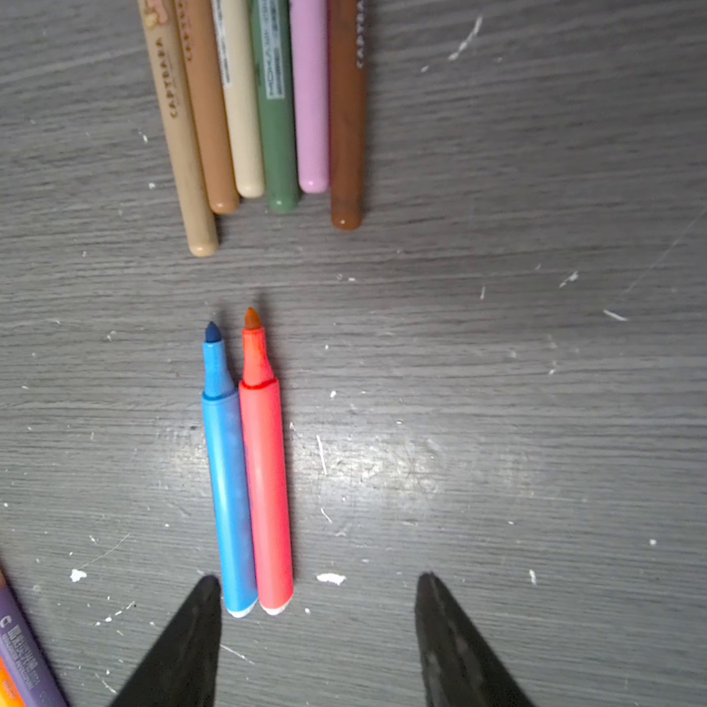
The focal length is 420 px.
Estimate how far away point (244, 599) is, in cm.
18.0
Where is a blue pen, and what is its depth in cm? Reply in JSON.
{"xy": [221, 398], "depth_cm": 15.5}
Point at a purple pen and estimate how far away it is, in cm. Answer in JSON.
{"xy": [313, 30], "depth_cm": 11.6}
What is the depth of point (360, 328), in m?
0.149
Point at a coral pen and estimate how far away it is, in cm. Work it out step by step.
Position in the image: (258, 382)
Edges: (253, 309), (277, 614)
Size in pixels = √((277 − 253)² + (614 − 309)²) = 306 px
Real size ≈ 12.1 cm
Depth = focal length × real size / size in pixels = 420 × 12.1 / 306 = 16.6 cm
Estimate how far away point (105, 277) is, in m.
0.165
